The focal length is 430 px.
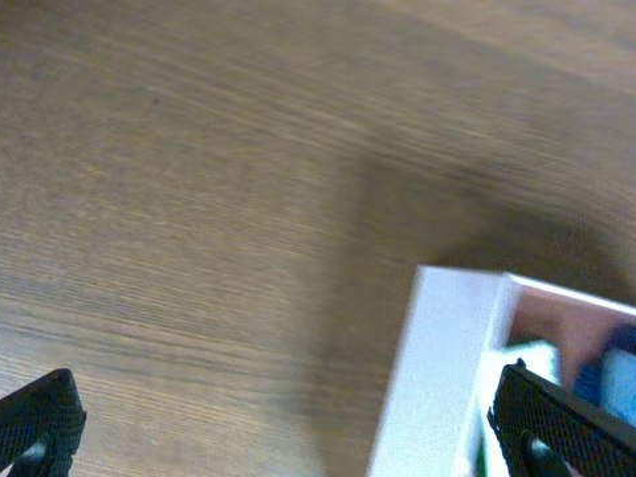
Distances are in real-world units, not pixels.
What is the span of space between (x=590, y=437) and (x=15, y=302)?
28.2 centimetres

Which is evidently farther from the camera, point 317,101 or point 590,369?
point 590,369

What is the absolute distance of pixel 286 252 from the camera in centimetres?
27.5

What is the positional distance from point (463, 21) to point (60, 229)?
0.30 metres

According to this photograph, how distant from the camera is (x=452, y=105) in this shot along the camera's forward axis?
0.30 meters

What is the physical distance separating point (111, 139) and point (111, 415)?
16.8cm

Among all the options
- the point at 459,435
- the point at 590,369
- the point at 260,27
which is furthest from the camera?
the point at 590,369

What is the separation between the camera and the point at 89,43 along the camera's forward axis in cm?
25.4

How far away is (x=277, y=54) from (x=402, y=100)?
0.288 feet

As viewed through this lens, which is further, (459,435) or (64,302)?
(64,302)

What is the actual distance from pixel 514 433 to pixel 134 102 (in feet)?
0.85

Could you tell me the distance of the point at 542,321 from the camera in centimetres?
30.6

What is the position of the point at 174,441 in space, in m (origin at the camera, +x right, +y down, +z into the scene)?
(-0.089, 0.126, 0.259)

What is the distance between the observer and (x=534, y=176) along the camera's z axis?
310 mm

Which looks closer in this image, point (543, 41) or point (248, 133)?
point (248, 133)

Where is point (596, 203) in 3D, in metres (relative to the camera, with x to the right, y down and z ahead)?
(0.199, -0.025, 0.319)

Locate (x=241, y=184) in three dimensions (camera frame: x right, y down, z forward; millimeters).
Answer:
(-49, -34, 270)

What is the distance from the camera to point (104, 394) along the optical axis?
25.1 centimetres

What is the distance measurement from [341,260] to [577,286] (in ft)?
0.57

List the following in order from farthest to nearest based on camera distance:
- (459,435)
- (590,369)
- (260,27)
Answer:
(590,369) → (260,27) → (459,435)

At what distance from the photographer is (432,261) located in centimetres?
29.4

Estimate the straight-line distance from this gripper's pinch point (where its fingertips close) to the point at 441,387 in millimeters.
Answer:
158

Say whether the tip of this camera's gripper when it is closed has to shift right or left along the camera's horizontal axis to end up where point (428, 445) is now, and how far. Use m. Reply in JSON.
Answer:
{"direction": "right", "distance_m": 0.064}

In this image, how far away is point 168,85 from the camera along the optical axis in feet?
0.86

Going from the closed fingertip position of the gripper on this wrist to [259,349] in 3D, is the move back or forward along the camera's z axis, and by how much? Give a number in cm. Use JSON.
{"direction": "forward", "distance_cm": 17.5}

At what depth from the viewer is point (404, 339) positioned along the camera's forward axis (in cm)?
28.8

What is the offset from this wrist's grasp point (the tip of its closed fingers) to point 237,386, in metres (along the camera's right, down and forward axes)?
(-0.043, 0.059, 0.172)
